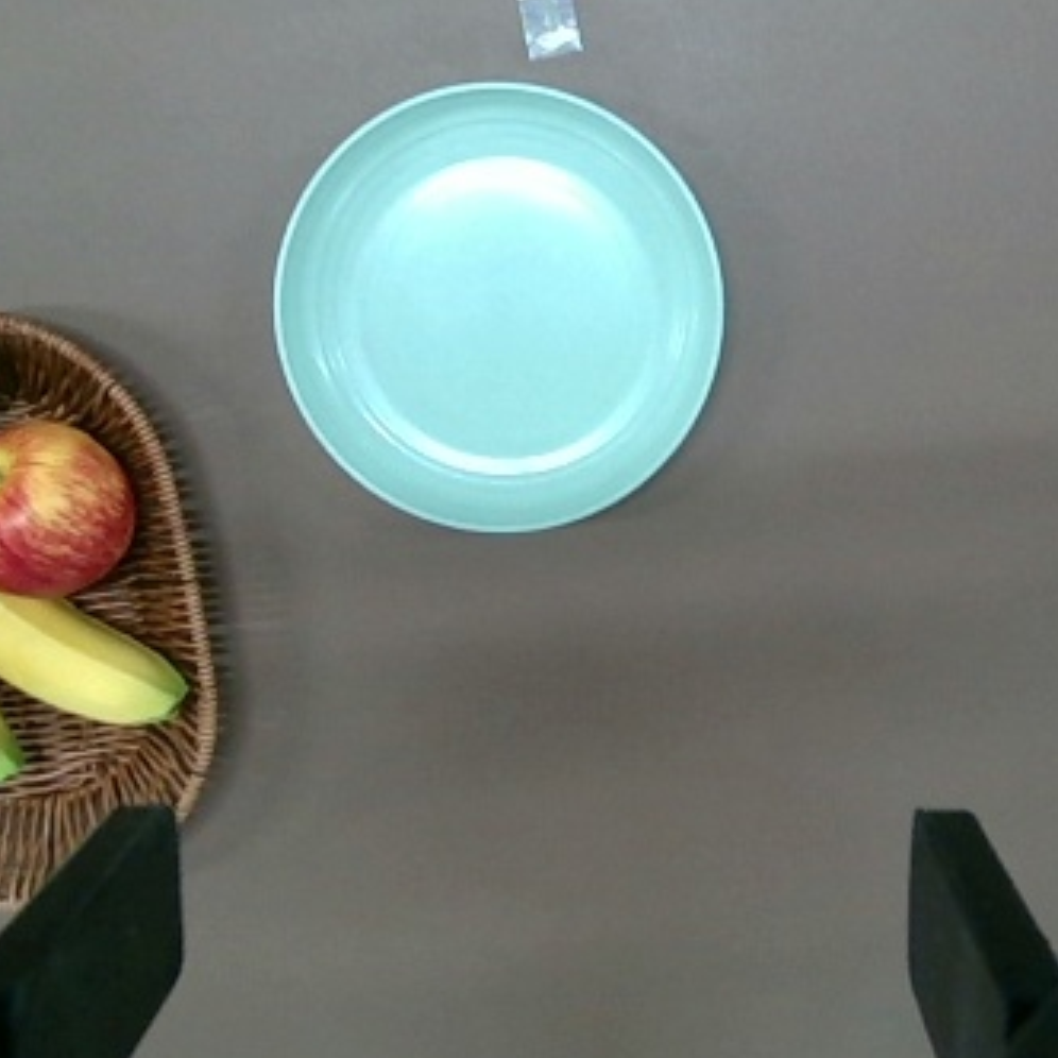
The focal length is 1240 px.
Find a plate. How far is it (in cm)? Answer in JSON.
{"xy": [501, 282], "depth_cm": 55.9}
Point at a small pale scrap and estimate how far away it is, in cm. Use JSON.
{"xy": [549, 27], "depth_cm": 55.3}
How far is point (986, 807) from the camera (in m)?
0.591
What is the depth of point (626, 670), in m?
0.585
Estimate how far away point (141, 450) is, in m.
0.551
